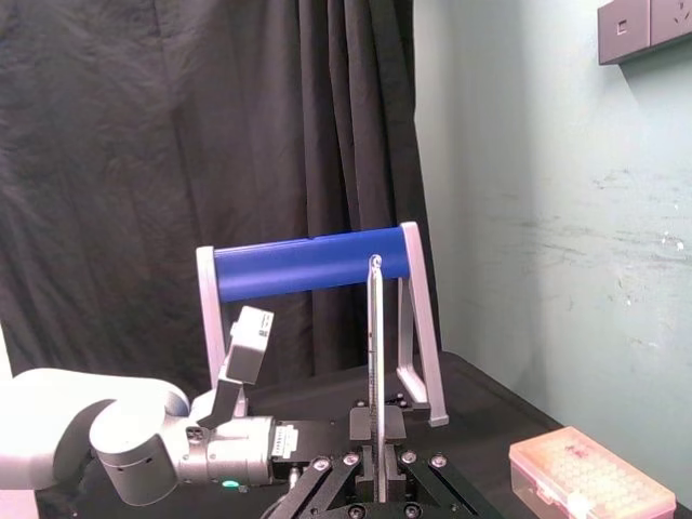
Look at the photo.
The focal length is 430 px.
From the viewpoint of this photo, pixel x=608, y=294 is 0.78m away.
From the viewpoint of this photo, pixel x=585, y=375 is 0.87m away.
The Euclidean distance from pixel x=193, y=137 to pixel x=608, y=294 measures 1.08m.
Seen from the camera, pixel x=136, y=152 lies at a depth of 1.21m.
Seen from the camera, pixel x=514, y=292 lies further off than pixel x=614, y=154 by about 0.33m.
